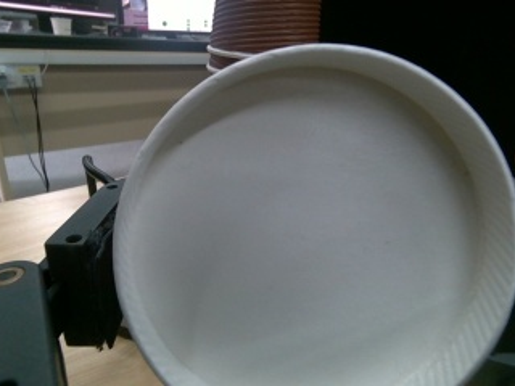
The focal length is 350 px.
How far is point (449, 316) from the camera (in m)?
0.079
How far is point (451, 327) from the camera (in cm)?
7.8
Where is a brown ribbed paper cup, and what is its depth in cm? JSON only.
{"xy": [258, 26], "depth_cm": 23.5}
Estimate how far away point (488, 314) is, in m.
0.073
